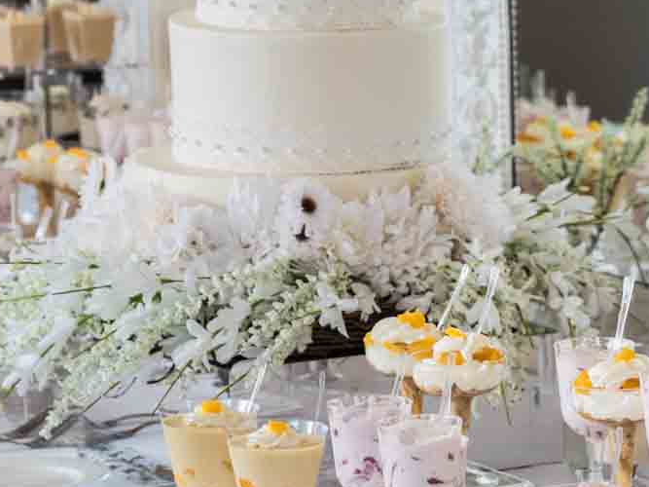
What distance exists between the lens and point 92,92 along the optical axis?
17.0 feet

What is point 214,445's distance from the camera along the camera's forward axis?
2.82 metres

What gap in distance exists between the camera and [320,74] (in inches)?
127

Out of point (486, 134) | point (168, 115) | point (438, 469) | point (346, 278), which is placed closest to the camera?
point (438, 469)

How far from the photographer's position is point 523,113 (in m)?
3.94

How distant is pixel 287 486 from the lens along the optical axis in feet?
8.87

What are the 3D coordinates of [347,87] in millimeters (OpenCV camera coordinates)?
(33, -223, 3235)

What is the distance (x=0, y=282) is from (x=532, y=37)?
1.02 meters

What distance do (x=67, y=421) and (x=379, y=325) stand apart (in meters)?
0.72

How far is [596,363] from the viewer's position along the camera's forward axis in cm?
262

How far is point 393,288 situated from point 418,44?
368mm

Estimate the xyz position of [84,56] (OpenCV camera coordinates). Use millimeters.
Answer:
(-532, -413, 5050)

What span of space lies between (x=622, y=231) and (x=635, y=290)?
10 cm

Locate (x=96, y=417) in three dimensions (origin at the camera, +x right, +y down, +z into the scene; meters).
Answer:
(-0.34, 0.26, 3.42)

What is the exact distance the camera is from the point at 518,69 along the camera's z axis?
3928mm

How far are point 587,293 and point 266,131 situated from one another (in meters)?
0.54

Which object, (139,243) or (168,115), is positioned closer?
(139,243)

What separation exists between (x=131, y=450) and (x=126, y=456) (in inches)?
1.2

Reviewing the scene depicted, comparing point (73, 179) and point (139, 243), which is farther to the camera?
point (73, 179)

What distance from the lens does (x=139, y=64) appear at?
5122mm

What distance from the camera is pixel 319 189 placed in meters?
3.16

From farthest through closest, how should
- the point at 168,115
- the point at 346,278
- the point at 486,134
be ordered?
the point at 168,115 > the point at 486,134 > the point at 346,278

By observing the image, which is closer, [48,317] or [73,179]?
[48,317]
